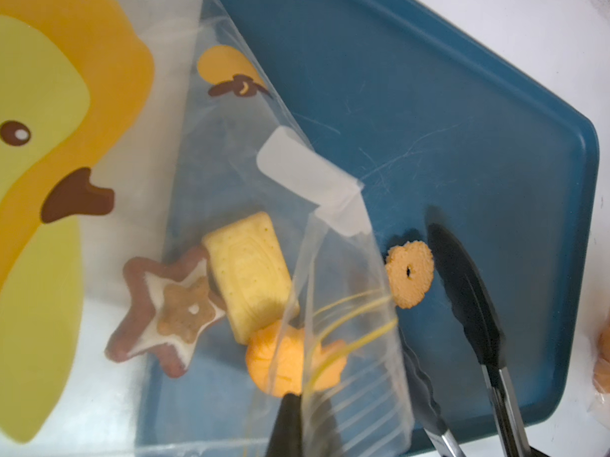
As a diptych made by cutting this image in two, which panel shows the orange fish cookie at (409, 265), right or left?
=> right
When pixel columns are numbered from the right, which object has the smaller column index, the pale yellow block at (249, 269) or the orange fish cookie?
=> the orange fish cookie
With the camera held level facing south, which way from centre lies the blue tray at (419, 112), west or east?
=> west
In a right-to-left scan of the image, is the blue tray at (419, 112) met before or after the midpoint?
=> before
